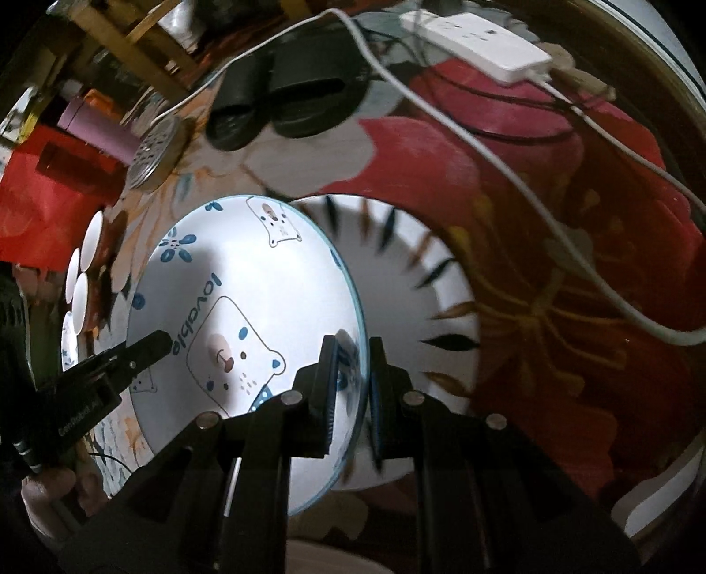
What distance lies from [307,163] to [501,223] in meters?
0.174

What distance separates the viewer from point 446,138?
7.67 inches

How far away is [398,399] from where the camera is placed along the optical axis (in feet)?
0.258

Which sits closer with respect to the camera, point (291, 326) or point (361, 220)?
point (291, 326)

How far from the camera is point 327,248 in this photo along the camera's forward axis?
0.118 metres

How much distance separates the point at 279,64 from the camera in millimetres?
219

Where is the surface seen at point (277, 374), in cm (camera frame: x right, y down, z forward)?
(-3.8, 5.0, 13.7)

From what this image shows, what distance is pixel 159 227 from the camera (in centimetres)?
29.5

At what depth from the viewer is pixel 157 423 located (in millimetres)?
139

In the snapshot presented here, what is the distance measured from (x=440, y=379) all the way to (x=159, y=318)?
7.82 inches

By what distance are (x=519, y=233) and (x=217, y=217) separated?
7.89 inches

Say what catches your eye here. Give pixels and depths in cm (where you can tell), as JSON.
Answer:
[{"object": "smaller bear plate", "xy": [66, 349]}, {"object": "red bag", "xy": [39, 212]}, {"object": "leaf-pattern plate", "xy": [410, 287], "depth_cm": 17.0}]

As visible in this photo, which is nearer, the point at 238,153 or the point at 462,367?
the point at 462,367

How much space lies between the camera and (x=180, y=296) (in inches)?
6.69

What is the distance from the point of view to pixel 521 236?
162 mm

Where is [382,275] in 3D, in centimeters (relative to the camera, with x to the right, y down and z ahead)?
(2.2, -0.4, 17.9)

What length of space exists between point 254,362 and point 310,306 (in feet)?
0.161
